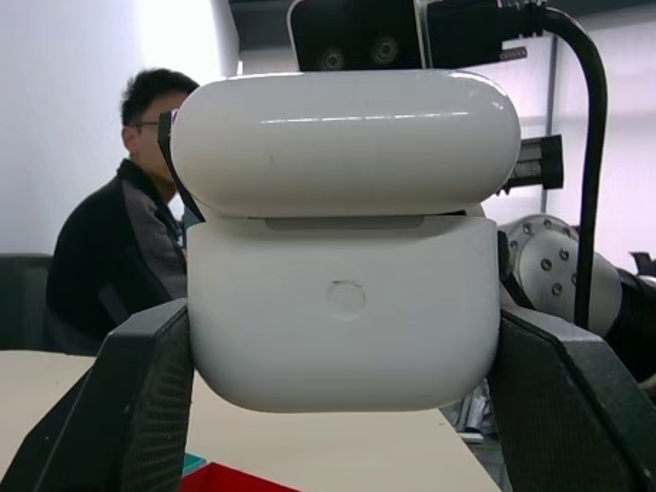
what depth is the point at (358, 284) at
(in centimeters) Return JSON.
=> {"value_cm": 8.8}
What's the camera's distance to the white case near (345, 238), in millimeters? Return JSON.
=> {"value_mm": 90}
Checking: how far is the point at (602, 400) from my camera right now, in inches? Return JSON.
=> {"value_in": 2.5}
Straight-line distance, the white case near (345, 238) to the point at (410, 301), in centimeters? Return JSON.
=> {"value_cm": 1.4}
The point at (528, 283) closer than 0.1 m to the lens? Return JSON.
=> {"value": false}
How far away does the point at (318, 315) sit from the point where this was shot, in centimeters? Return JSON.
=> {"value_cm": 8.7}
